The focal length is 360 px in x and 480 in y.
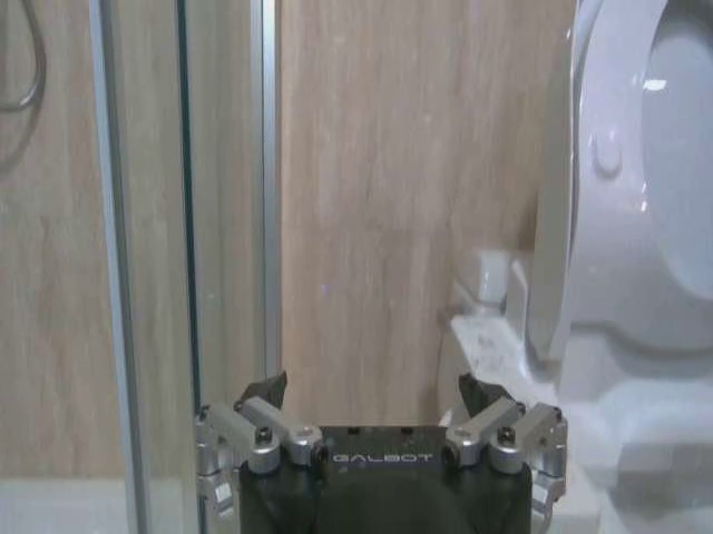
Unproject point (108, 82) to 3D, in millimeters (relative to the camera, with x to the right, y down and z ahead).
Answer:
(-204, -115, 291)

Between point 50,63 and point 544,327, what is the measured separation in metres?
0.967

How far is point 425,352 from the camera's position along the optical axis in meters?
0.835

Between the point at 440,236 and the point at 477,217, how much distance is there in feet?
0.287

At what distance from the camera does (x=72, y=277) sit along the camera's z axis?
783 millimetres

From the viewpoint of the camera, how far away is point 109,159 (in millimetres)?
300

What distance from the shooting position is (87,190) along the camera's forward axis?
0.758 metres

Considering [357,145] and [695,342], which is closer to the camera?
[695,342]

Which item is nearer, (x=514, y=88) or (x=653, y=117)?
(x=653, y=117)

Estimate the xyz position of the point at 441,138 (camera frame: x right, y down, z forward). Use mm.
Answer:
(171, -212, 764)

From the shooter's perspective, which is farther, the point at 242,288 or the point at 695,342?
the point at 242,288

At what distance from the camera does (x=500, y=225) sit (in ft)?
2.623

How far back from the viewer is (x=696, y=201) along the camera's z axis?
49.9 cm

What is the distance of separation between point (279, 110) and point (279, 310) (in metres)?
0.314

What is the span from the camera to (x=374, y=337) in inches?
32.39

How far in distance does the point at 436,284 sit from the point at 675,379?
42.0cm

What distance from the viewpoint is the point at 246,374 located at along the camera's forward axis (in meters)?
0.742

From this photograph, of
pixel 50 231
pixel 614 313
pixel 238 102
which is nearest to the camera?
pixel 614 313

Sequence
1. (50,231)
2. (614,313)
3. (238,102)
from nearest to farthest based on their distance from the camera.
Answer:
(614,313) → (238,102) → (50,231)

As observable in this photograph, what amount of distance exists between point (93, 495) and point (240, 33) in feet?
2.698

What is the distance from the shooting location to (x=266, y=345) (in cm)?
78.8

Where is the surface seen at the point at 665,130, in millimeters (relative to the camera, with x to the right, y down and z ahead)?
(420, -146, 496)

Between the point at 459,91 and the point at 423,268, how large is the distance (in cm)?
28.8
